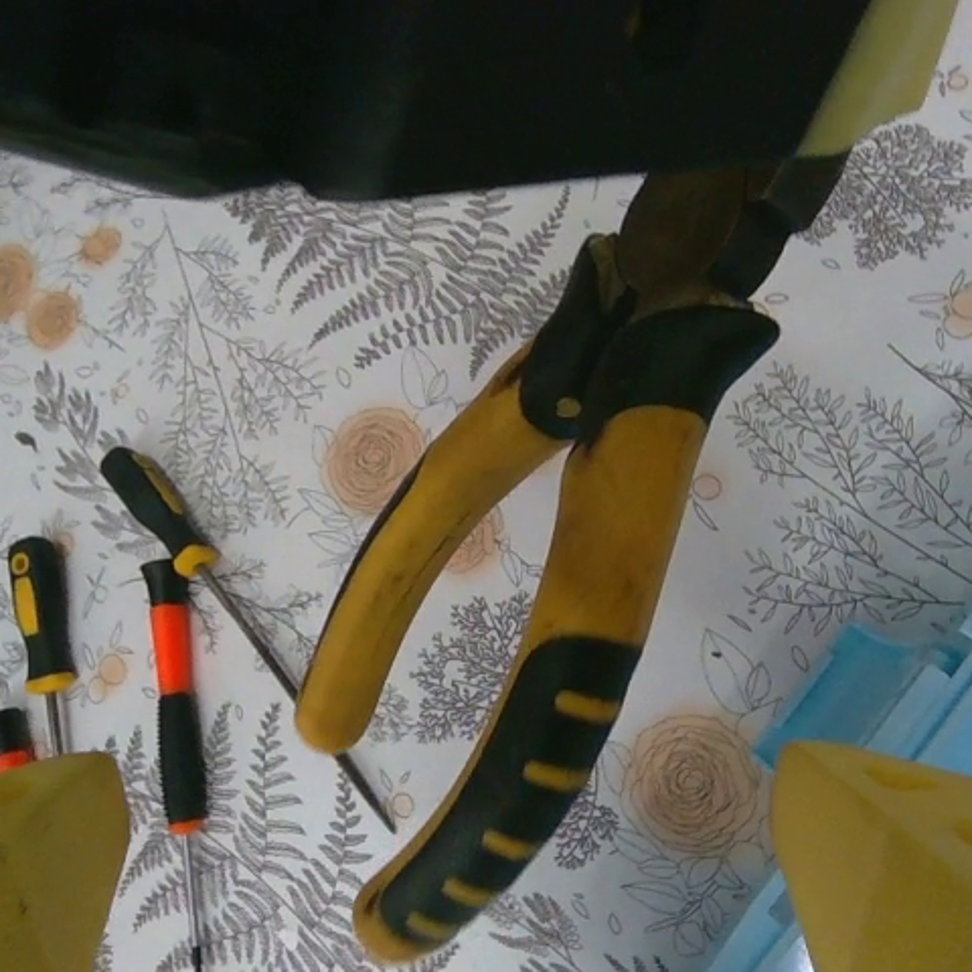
### If the arm was aimed at the pliers near (651, 333) but stopped at the long thin screwdriver near (134, 474), on which side of its target did it miss, right or left?
left

### If a crop box centered on the pliers near (651, 333) were slid until it was centered on the long thin screwdriver near (134, 474), would it slide right or left?
left

### Compared with the long thin screwdriver near (134, 474), does the pliers near (651, 333) need the focus ring turned more toward minimum focus?
yes

### Moving at the same steady speed straight from the camera, which could the gripper reach first, the pliers near (651, 333) or the long thin screwdriver near (134, 474)?
the pliers

